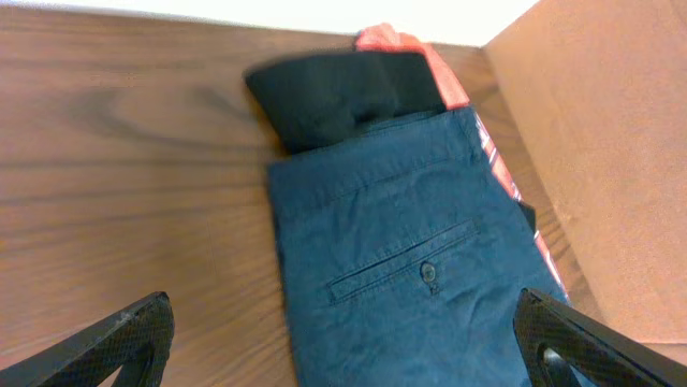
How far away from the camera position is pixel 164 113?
0.775 feet

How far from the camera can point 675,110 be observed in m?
0.33

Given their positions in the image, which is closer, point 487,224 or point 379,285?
point 379,285

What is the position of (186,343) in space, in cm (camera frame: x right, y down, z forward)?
(-8.9, 8.7, 19.9)

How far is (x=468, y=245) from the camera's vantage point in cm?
26.8

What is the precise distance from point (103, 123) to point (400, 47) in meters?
0.26

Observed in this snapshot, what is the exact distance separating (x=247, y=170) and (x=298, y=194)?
0.139ft

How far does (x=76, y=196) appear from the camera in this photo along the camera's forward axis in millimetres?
197

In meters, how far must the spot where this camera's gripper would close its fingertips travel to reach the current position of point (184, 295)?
0.15

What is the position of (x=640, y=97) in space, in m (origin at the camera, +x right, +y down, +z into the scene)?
(0.304, -0.096, 0.350)

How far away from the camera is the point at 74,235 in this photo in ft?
0.62

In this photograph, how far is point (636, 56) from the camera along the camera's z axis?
0.35 m

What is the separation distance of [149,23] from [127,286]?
0.610ft

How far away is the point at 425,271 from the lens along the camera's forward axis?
0.25 m

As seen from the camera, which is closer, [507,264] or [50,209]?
[50,209]

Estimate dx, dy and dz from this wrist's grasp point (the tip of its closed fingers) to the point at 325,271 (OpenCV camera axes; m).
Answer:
(-0.009, 0.018, 0.136)

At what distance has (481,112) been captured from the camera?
0.42m

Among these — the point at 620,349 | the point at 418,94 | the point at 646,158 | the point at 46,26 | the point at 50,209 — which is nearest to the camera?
the point at 620,349

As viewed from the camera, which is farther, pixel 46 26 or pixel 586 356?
pixel 46 26

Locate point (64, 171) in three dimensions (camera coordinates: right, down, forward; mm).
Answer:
(-158, -12, 198)

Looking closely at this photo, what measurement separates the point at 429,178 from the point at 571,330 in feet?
0.68

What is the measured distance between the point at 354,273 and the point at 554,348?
0.526ft

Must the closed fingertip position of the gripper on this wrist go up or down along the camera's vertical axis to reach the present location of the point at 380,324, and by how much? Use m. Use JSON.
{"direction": "down", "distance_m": 0.051}

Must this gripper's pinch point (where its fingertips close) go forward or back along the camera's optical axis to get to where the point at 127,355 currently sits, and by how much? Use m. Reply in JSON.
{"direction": "back", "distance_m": 0.017}

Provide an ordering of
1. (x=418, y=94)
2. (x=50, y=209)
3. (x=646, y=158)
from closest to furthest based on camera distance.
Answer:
1. (x=50, y=209)
2. (x=418, y=94)
3. (x=646, y=158)

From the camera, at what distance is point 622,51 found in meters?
0.36

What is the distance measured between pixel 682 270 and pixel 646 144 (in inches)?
5.12
